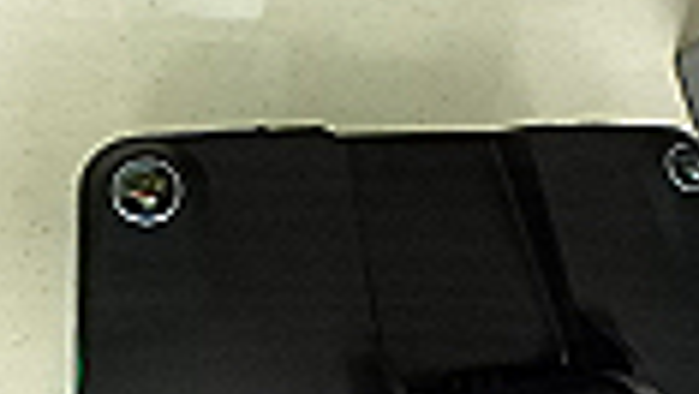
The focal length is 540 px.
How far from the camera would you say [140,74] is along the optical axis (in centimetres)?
75.1

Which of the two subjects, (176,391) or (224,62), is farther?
(224,62)

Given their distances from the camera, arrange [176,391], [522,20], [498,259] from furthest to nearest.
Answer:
[522,20], [498,259], [176,391]

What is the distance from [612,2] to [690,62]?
0.175 meters

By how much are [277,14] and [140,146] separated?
1.504 feet

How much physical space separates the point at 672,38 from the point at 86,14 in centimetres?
101.7

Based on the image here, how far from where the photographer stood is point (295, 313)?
0.428 m

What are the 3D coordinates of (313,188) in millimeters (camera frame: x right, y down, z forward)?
(-31, -8, 467)

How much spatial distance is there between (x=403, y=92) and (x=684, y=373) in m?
0.535

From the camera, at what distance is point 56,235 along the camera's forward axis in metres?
0.675

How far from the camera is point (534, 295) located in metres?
0.509

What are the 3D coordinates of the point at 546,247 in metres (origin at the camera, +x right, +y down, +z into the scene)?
(0.185, 0.048, 0.511)

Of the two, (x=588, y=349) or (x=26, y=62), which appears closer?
(x=588, y=349)

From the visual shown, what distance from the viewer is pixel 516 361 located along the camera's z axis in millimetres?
475

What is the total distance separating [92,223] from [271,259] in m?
0.142

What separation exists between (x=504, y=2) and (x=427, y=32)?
16.9cm

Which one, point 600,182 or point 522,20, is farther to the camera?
point 522,20

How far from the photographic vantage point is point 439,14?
914mm

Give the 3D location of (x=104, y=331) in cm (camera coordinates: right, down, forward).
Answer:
(-18.3, 10.1, 40.1)

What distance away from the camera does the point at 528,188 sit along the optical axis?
1.757ft

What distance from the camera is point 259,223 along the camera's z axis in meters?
0.448

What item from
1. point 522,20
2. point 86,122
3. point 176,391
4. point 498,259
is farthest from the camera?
point 522,20

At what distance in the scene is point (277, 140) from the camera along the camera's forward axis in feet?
1.562
